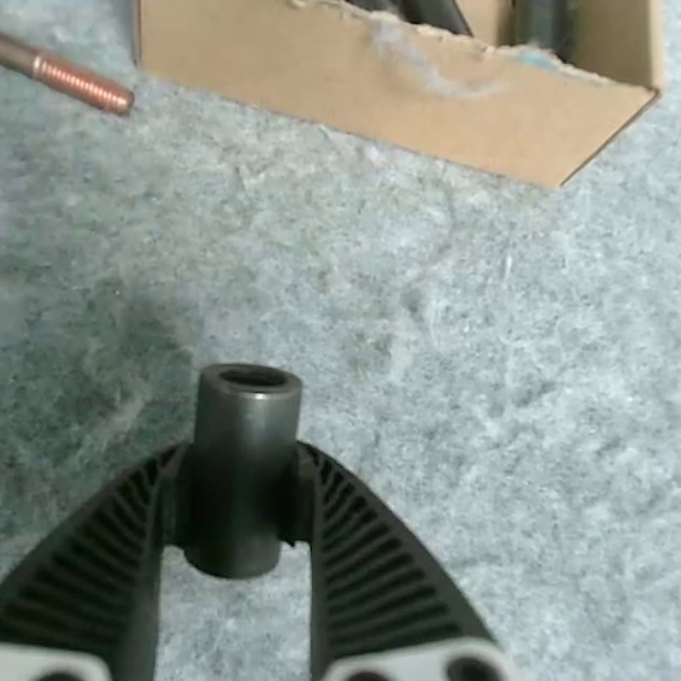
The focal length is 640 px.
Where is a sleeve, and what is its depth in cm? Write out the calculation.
Pixel: (247, 407)
Edges: (236, 363), (236, 578)
Apparent size = 578 - 363 = 215 px
True size ≈ 3.9 cm
Distance = focal length · true size / apparent size = 640 · 3.9 / 215 = 11.6 cm
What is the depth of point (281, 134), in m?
0.21
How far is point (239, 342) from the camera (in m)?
0.18
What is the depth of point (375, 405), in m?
0.18
